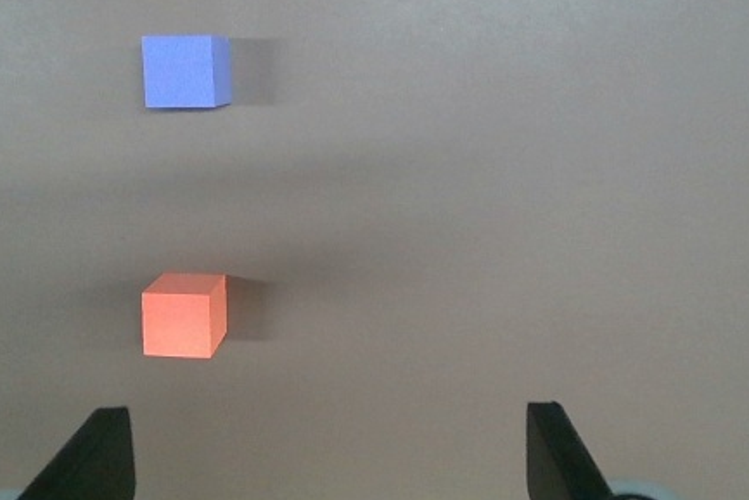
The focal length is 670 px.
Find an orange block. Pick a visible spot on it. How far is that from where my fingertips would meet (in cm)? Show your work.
Where the fingertips would meet: pixel (330, 416), depth ≈ 16.4 cm
Orange block: pixel (184, 303), depth ≈ 60.2 cm
Ahead = object depth − fingertip depth = 60.2 − 16.4 = 43.8 cm
Right of the fingertips ≈ -16.0 cm
Down from the fingertips ≈ 5.8 cm
Distance = √(ahead² + right² + down²) = √(43.8² + (-16.0)² + 5.8²) = 47.0 cm
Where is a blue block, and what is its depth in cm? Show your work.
Position in the image: (187, 70)
Edges: (186, 37), (186, 108)
Size in the image = 108 − 37 = 71 px
Physical size ≈ 5.9 cm
Depth = focal length × physical size ÷ size in the image = 670 × 5.9 ÷ 71 = 55.7 cm
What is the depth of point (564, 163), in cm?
62.8
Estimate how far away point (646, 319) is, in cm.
65.1
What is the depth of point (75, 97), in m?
0.63
